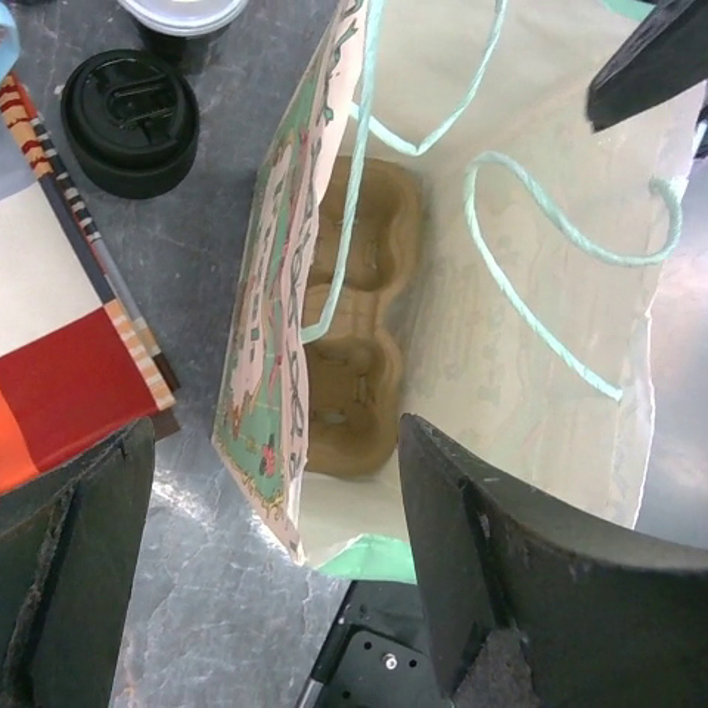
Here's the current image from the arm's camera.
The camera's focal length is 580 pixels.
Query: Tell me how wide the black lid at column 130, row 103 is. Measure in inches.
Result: Somewhere near 3.4 inches.
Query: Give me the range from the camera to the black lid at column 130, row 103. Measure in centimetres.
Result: 37.1 centimetres.
